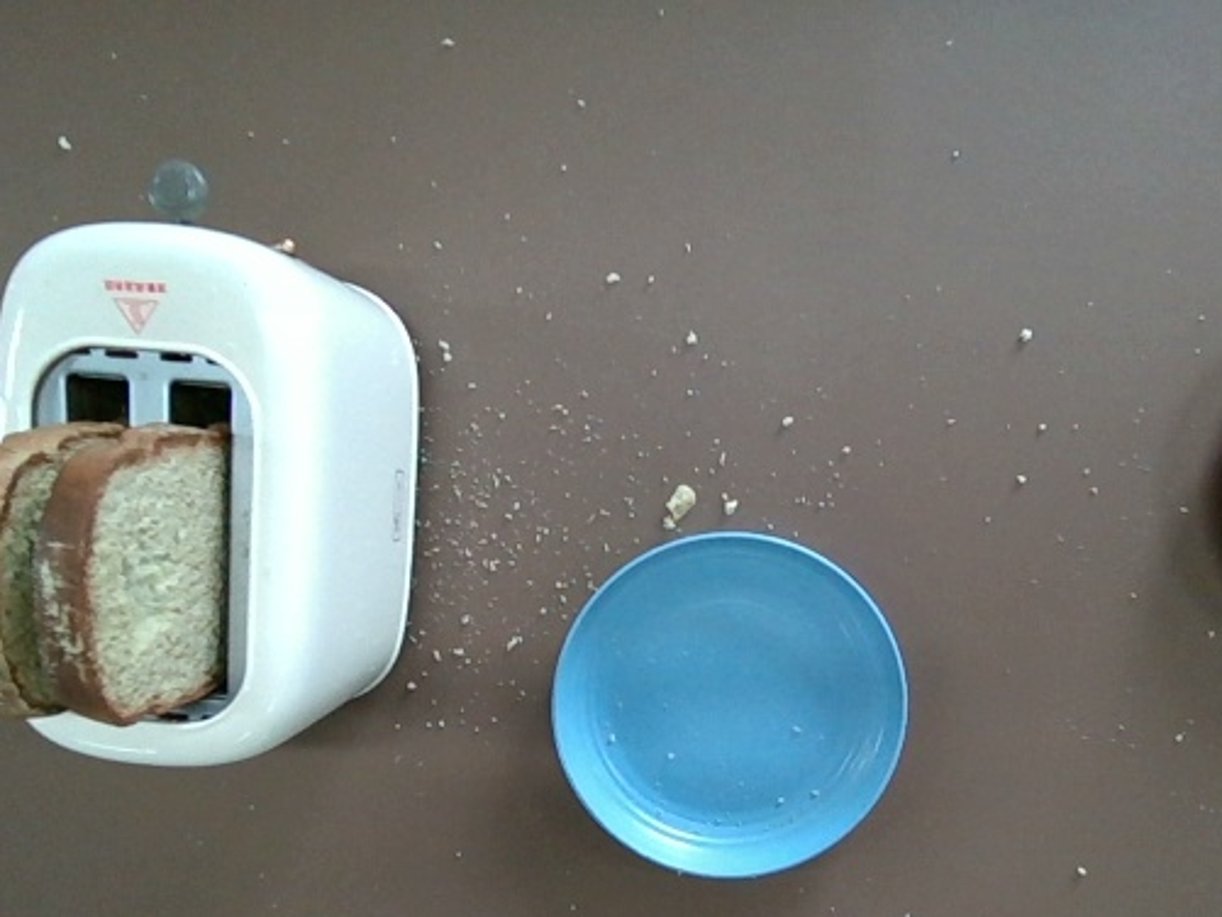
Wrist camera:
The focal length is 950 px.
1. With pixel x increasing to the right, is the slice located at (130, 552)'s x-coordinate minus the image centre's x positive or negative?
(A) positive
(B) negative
(B) negative
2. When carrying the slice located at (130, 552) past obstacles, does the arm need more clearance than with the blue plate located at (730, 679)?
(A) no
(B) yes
(A) no
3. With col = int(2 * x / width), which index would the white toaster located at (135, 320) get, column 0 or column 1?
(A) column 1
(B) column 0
(B) column 0
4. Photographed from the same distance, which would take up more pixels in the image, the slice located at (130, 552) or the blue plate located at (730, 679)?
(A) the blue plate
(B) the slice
(A) the blue plate
